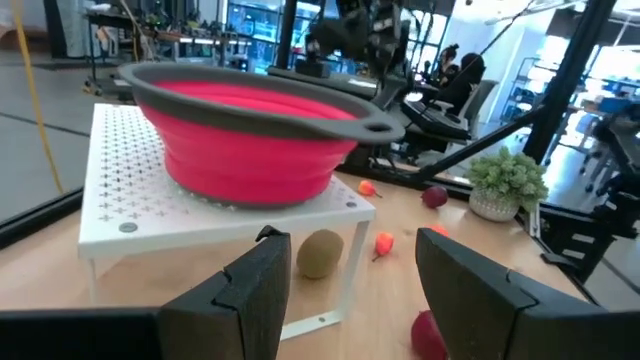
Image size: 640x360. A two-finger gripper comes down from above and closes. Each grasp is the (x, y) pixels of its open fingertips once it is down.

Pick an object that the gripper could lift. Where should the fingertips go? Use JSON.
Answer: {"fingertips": [[367, 243], [397, 254]]}

